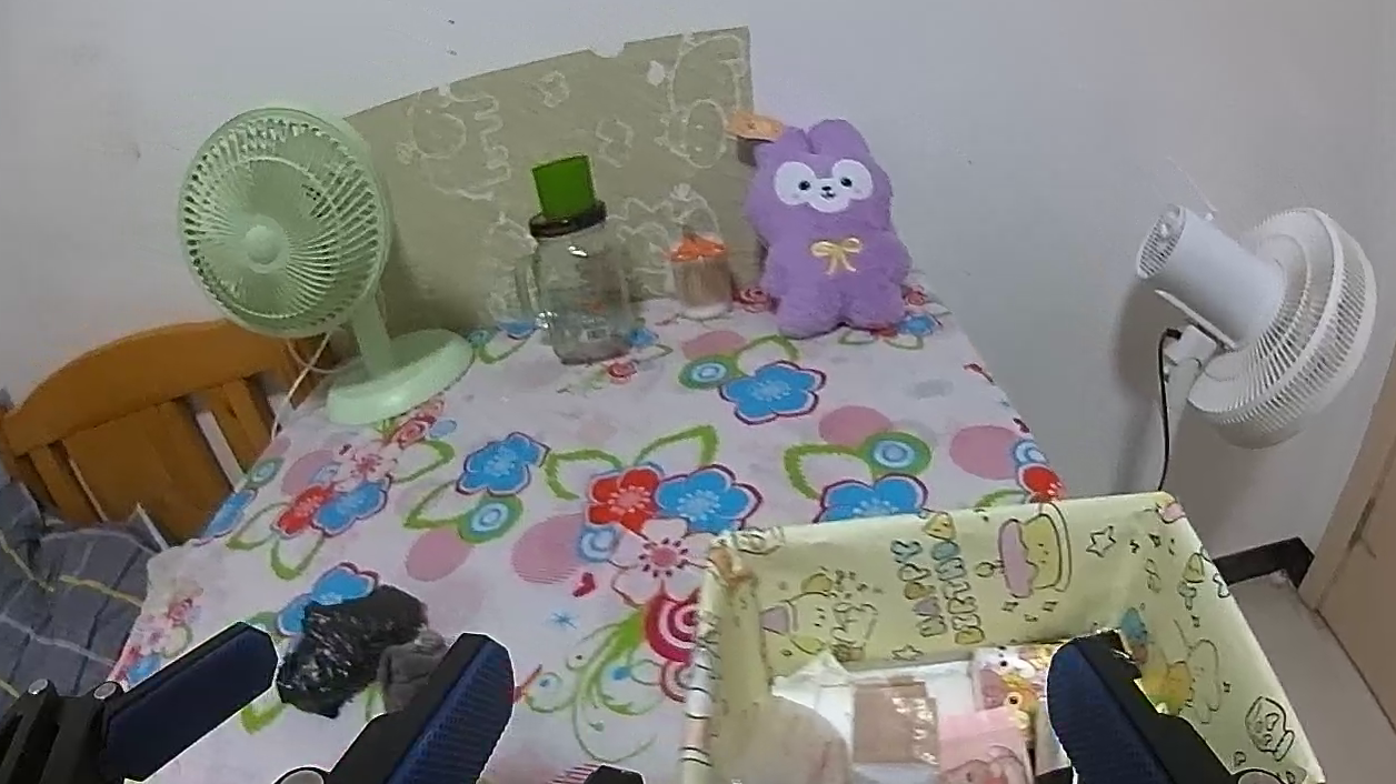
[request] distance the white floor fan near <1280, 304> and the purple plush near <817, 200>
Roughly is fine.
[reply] Roughly 0.49 meters
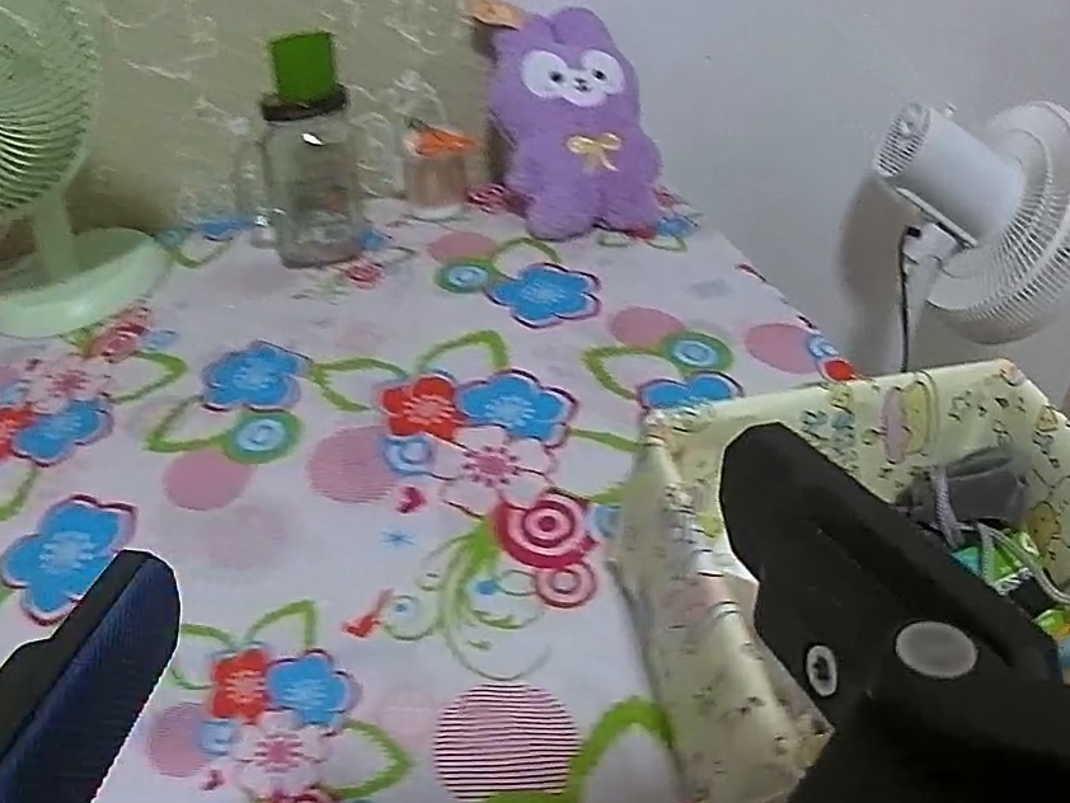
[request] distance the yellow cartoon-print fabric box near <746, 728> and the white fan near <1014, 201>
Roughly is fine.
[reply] Roughly 0.73 meters
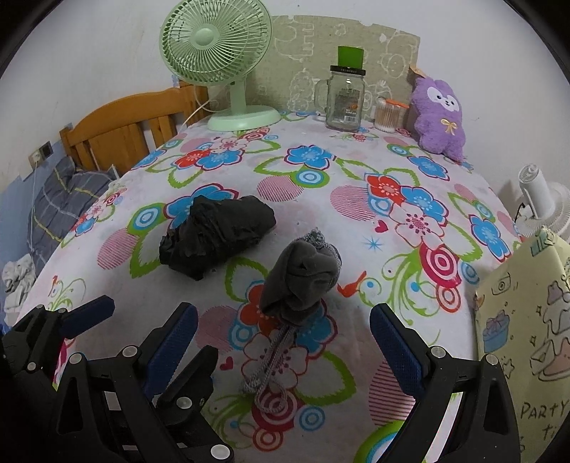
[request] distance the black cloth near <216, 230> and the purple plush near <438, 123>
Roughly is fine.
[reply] Roughly 0.47 meters
